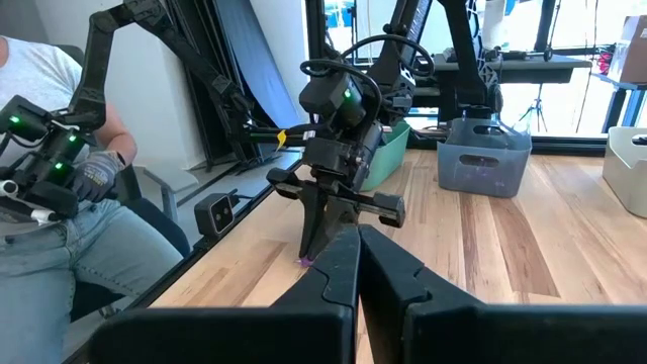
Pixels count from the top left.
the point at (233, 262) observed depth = 40.4 centimetres
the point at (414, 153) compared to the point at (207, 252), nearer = the point at (207, 252)
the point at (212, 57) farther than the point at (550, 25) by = 163.5 centimetres
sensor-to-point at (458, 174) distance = 53.6 centimetres
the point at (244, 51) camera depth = 305.0 centimetres
